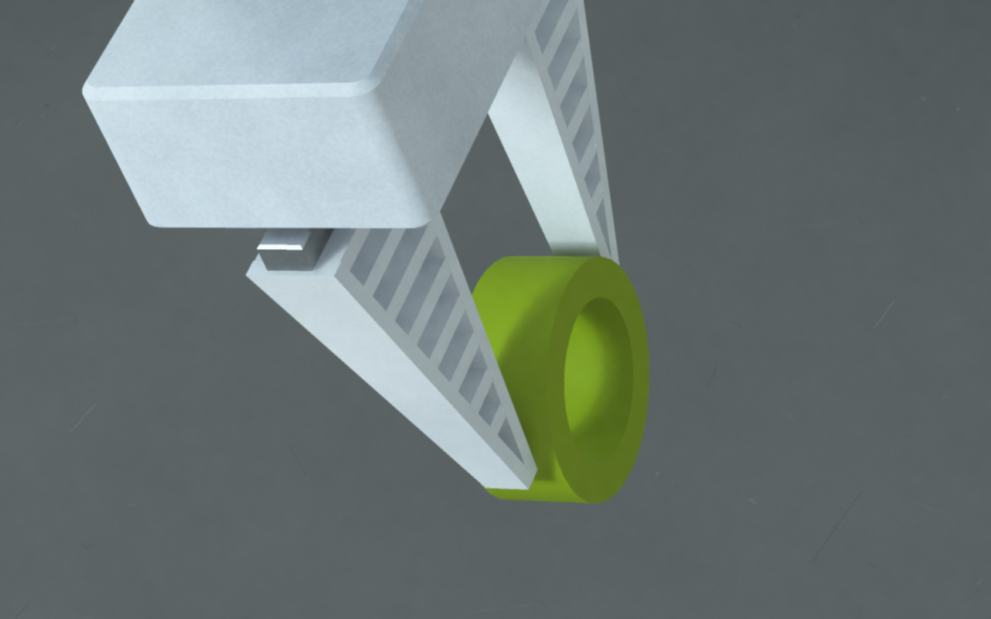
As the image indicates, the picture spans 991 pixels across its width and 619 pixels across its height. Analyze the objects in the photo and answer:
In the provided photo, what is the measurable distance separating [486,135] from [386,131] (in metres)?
0.428

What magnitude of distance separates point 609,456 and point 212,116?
0.143 m

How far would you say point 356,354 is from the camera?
60.1cm

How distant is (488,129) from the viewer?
97.6cm

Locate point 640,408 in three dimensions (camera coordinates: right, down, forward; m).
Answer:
(0.029, 0.020, 0.681)

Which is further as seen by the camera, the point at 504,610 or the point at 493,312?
the point at 504,610

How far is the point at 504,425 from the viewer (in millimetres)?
638

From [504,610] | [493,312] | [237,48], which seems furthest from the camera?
[504,610]

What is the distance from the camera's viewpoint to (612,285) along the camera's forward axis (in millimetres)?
668

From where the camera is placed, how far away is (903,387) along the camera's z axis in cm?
92.5

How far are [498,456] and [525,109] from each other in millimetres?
67

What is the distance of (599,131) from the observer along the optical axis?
0.670m

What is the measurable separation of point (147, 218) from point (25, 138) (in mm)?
397

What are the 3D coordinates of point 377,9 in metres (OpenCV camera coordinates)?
(-0.019, -0.048, 0.555)

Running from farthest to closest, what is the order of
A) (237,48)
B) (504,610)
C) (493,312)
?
(504,610) → (493,312) → (237,48)

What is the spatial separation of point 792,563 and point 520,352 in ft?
0.863

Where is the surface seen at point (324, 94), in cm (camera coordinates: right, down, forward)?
(-2.7, -3.4, 54.5)

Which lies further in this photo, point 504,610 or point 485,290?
point 504,610

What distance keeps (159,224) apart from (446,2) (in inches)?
2.49

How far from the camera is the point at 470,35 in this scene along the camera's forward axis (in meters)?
0.571

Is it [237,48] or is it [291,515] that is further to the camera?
[291,515]

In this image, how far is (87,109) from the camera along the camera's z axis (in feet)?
3.210

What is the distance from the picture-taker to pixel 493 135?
97.5cm
